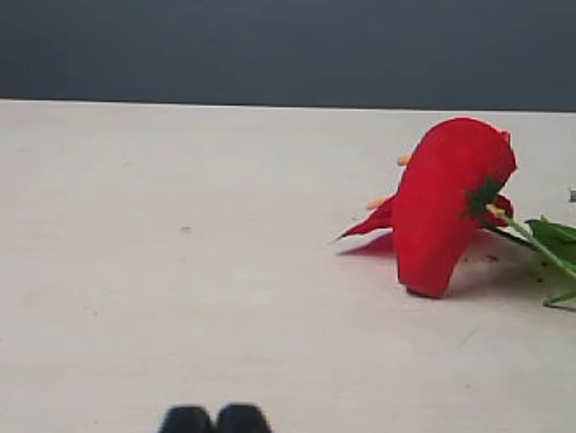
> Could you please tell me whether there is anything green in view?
Yes, there are green leaves and a green stem on the right.
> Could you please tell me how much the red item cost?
I can't tell its price.
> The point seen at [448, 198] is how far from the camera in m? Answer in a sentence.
The z-distance from the camera to the point seen at [448, 198] is 0.432 meters.
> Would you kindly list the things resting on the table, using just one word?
Flower
